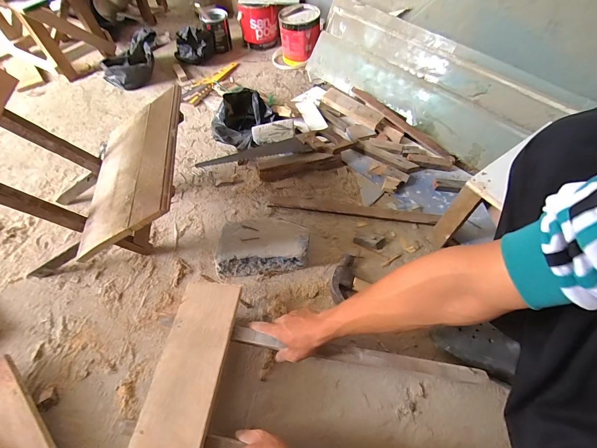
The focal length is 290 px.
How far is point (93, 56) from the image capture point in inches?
47.55

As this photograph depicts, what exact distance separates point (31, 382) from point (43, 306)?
0.153 metres

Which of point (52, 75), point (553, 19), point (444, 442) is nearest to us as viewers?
point (444, 442)

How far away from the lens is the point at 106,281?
26.47 inches

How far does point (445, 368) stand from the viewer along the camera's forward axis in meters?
0.501

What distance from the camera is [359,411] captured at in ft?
1.780

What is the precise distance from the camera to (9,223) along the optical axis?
2.465 feet

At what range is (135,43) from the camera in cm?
104.9

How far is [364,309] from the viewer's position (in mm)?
387

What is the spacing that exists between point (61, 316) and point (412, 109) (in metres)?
1.062

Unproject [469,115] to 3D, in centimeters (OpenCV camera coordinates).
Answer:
(49.4, -31.5, 85.2)

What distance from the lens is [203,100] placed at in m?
1.027

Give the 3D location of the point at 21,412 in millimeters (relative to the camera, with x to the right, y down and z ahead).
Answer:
(-478, 326, 509)

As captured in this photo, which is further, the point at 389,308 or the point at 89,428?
the point at 89,428

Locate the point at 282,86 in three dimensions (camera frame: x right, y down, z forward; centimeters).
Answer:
(-6.0, -50.4, 107.9)

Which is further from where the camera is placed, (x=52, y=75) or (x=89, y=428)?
(x=52, y=75)

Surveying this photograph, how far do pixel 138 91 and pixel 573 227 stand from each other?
4.056 feet

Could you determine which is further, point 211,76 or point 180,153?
point 211,76

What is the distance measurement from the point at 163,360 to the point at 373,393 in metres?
0.390

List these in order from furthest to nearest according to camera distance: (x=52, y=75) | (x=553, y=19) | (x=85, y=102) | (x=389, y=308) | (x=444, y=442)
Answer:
(x=52, y=75) > (x=85, y=102) > (x=553, y=19) > (x=444, y=442) > (x=389, y=308)

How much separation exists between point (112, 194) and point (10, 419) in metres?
0.416

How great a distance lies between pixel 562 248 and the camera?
221mm

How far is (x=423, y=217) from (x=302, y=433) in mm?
552
